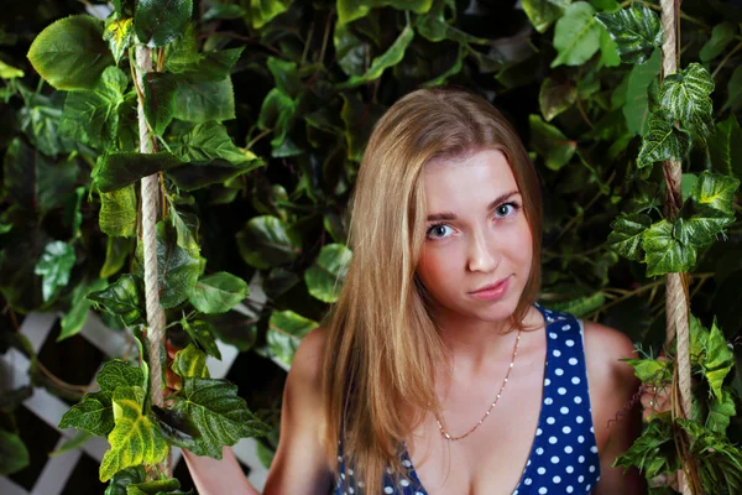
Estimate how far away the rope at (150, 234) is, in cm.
80.8
